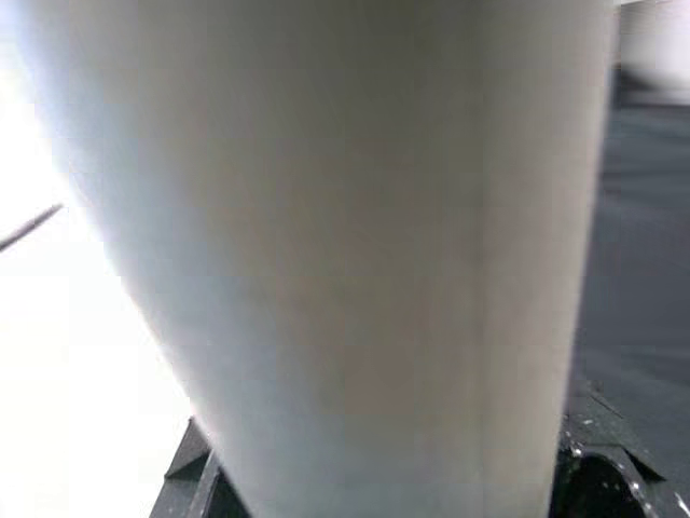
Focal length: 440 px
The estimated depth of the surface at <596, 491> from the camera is 0.062 m.
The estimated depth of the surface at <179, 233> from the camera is 0.040 m.
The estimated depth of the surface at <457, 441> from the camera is 0.053 m.
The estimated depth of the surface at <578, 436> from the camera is 0.062 m.
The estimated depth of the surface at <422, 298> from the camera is 0.040 m.
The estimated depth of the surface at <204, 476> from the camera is 0.061 m.
